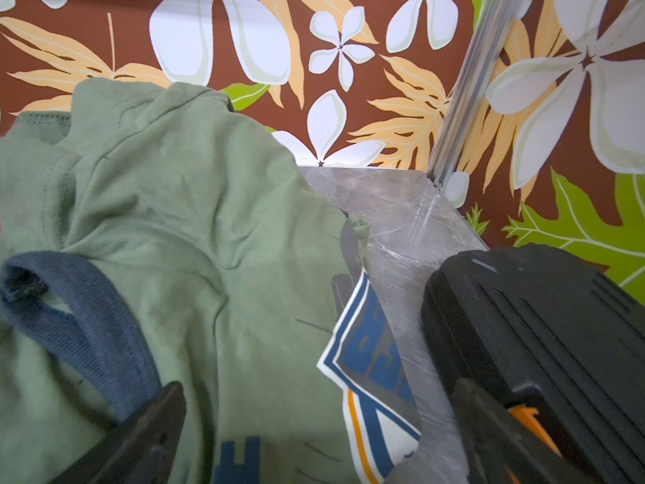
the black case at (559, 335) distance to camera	16.6cm
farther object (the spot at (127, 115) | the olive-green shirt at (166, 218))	The spot at (127, 115)
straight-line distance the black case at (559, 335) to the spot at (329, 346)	14.6cm
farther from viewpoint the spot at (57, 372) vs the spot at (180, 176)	The spot at (180, 176)
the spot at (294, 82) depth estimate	41.1cm
